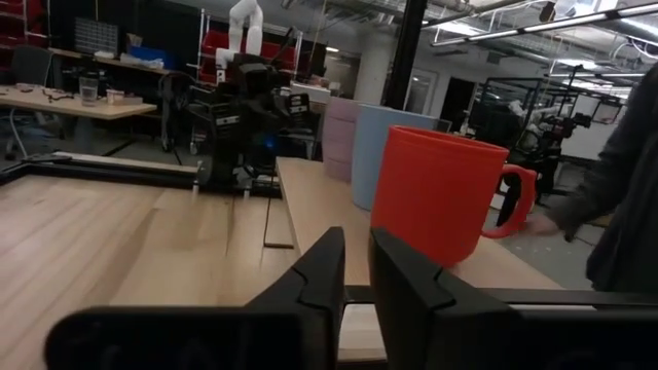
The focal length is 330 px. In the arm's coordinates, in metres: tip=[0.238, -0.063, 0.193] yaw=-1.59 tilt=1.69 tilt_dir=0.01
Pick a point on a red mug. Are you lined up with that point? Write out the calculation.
Red mug: at (437, 195)
Going straight down, the gripper lands: below the image
Error right in the image ≈ 0.062 m
Error up in the image ≈ 0.114 m
Image right, in the arm's axes = (cos(yaw), sin(yaw)) = (cos(-1.59), sin(-1.59)) = (-0.019, -1.000)
Image up, in the arm's axes = (-sin(yaw), cos(yaw)) = (1.000, -0.019)
Move = error right * image right + error up * image up = 0.062 * (-0.019, -1.000) + 0.114 * (1.000, -0.019) = (0.113, -0.064) m
New position = tip + move = (0.238, -0.063) + (0.113, -0.064) = (0.351, -0.127) m
Length of the move = sqrt(0.113^2 + (-0.064)^2) = 0.130 m
Lined up (within 0.02 m)? 0.130 >= 0.02, so no
